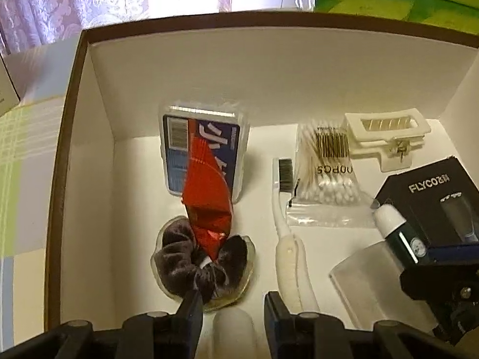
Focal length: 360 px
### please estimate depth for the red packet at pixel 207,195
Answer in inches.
about 8 inches

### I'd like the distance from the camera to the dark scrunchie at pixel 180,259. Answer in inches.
about 9 inches

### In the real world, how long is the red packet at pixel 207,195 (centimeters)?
about 6 centimeters

